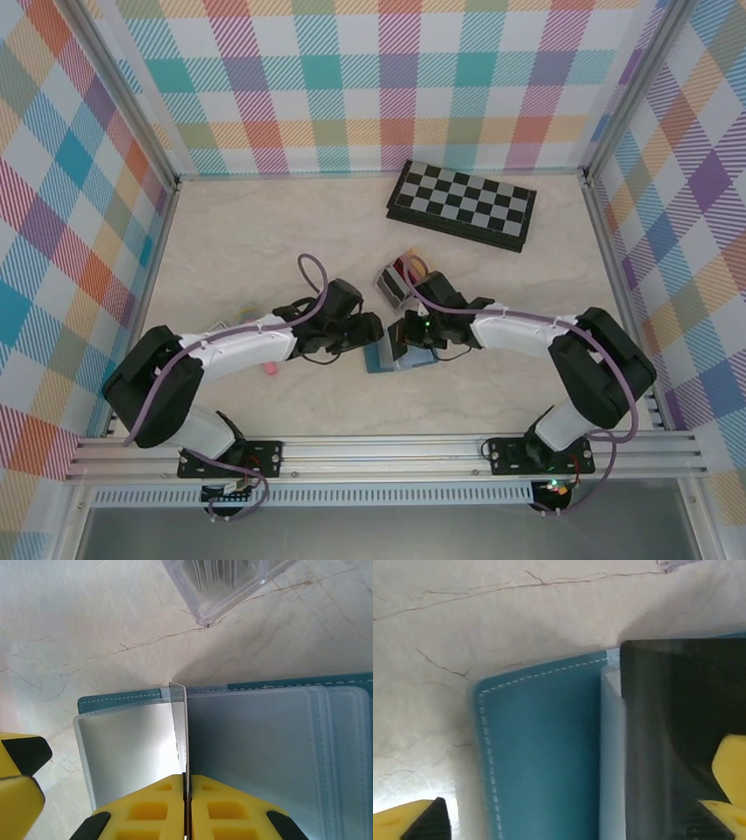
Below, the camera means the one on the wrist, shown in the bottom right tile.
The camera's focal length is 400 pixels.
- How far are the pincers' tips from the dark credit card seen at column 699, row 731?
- around 72 mm
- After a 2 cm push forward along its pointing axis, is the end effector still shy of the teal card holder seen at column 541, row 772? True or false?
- true
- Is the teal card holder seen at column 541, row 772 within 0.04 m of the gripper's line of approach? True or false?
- true
